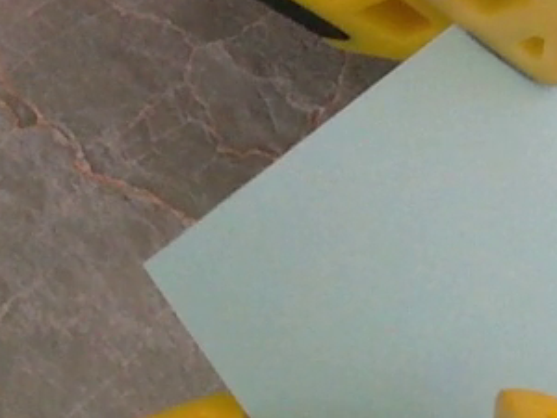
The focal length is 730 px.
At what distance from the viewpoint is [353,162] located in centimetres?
10.7

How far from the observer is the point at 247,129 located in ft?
0.512

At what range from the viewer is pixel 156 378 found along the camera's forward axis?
0.139 metres

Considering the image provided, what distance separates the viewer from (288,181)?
0.342ft

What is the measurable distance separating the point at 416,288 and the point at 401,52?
41 millimetres

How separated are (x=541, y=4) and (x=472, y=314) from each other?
0.153 ft

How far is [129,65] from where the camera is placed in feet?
0.534

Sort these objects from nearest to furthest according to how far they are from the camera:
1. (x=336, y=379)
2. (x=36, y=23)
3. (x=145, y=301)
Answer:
(x=336, y=379)
(x=145, y=301)
(x=36, y=23)

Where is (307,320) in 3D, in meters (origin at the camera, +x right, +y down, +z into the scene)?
(0.004, 0.015, 0.101)

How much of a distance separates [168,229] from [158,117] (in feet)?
0.083

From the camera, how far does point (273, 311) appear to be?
0.101 m

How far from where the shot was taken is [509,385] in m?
0.108

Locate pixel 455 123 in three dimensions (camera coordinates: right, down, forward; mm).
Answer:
(28, -13, 112)

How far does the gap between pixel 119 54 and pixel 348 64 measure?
5.0 centimetres

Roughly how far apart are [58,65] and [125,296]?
5.5 cm

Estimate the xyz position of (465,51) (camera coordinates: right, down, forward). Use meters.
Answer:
(0.030, -0.026, 0.113)

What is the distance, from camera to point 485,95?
4.48 inches

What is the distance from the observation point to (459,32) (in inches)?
4.46

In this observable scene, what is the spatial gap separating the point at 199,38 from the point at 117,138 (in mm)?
29

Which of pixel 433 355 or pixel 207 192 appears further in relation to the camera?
pixel 207 192

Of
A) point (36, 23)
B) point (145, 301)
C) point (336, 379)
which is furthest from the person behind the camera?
point (36, 23)

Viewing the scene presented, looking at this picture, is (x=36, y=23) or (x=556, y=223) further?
(x=36, y=23)

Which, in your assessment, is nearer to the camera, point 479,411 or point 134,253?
point 479,411
